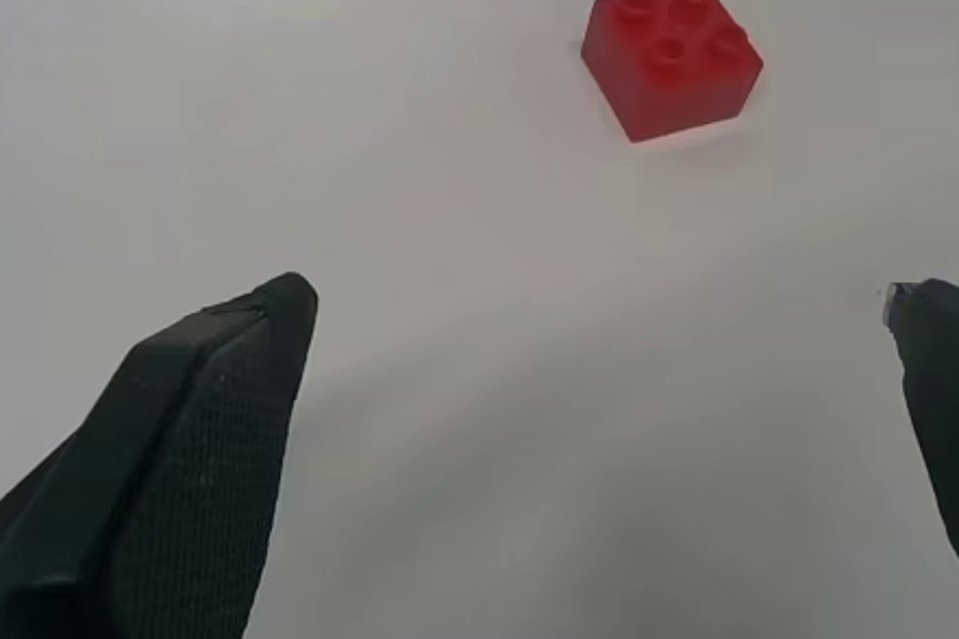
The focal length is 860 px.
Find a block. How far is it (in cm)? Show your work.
Location: (675, 55)
Edge pixels: (593, 76), (746, 36)
Size in pixels = sqrt((746 - 593)^2 + (76 - 36)^2) = 158 px
True size ≈ 3.8 cm
Distance from the camera = focal length * true size / size in pixels = 860 * 3.8 / 158 = 20.7 cm
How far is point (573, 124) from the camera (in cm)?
21.2
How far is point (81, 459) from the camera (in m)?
0.06
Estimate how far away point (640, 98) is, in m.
0.20
